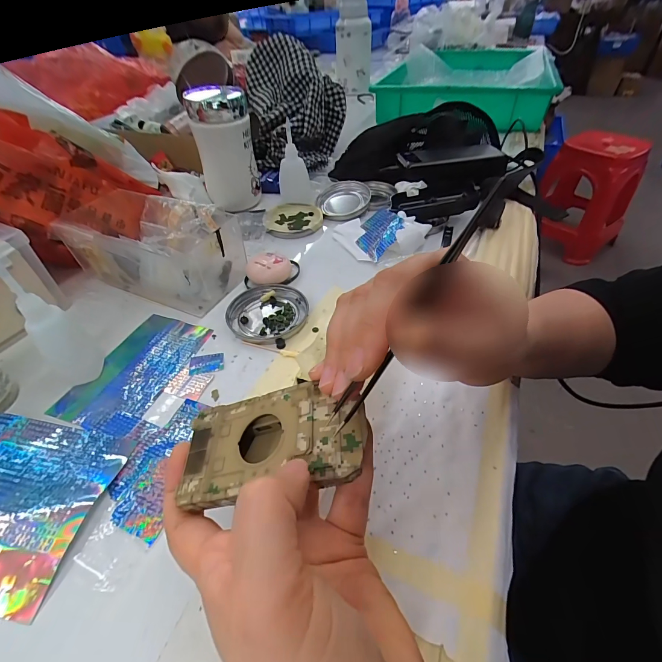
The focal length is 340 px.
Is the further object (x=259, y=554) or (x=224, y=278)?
(x=224, y=278)

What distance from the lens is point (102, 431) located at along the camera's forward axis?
0.843 feet

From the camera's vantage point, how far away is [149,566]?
198 millimetres

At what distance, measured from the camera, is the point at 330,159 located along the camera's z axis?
0.622m

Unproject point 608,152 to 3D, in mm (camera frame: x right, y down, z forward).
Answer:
(1178, -756, 1452)

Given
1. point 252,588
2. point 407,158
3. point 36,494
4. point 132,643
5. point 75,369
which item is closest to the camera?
point 252,588

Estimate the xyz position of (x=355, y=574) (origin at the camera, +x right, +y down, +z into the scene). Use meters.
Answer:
(0.010, 0.102, 0.144)

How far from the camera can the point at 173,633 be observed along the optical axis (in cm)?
17.8

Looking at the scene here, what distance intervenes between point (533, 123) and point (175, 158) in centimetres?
67.6

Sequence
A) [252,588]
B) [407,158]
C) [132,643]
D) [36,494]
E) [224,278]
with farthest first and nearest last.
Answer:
[407,158] → [224,278] → [36,494] → [132,643] → [252,588]

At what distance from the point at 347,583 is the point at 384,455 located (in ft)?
0.346

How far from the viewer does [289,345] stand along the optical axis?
0.316 meters

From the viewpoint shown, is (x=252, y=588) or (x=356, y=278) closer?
(x=252, y=588)

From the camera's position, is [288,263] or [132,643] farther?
[288,263]

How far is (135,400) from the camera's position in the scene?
27.7 centimetres

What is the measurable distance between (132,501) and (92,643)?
0.224 feet

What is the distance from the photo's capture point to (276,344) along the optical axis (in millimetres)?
313

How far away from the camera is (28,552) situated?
200 mm

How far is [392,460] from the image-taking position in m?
0.237

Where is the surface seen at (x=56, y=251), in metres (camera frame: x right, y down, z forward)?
(-0.296, -0.086, 0.369)

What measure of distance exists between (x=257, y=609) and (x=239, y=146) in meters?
0.486

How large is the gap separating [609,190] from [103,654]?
200.2cm

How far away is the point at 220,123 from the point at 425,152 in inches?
11.78
